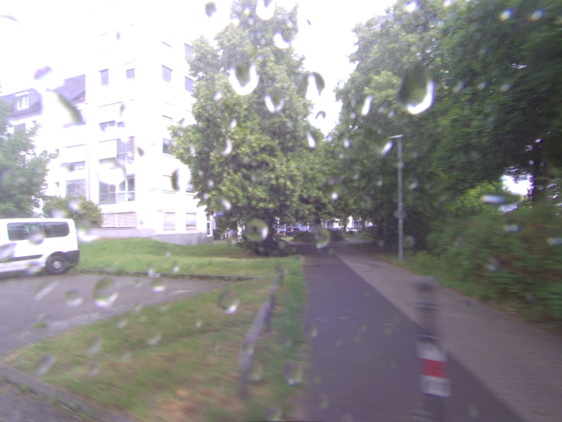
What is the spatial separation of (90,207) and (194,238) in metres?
9.20

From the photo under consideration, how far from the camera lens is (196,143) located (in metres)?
15.6

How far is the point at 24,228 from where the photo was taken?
12.9 m

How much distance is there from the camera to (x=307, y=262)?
1395 centimetres

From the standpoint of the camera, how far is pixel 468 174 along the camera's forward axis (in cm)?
979

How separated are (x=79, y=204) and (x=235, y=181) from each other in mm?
16985

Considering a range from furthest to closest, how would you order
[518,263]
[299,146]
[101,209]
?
[101,209] > [299,146] > [518,263]

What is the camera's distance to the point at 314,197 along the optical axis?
15.5 metres

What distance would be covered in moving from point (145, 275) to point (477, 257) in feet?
29.9

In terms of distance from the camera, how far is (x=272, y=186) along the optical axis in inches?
584

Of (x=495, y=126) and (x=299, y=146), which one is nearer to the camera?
(x=495, y=126)

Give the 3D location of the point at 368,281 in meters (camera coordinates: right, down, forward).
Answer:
(2.21, 1.72, 8.69)

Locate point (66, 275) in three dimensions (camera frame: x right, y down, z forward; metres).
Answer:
(-6.93, 2.01, 11.14)

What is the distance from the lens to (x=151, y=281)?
9177 millimetres

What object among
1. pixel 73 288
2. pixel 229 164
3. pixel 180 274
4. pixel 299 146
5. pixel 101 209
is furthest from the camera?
pixel 101 209

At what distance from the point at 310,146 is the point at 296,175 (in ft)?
12.4

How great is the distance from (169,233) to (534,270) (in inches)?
1110

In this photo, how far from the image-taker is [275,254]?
60.9 feet

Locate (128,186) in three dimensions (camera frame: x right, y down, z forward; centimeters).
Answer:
(-1311, -197, 2963)

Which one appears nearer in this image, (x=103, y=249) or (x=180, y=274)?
(x=180, y=274)

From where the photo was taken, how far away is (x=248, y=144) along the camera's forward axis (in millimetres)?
14487

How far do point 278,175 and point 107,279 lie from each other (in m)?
7.41

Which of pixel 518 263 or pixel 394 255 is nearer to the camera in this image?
pixel 518 263
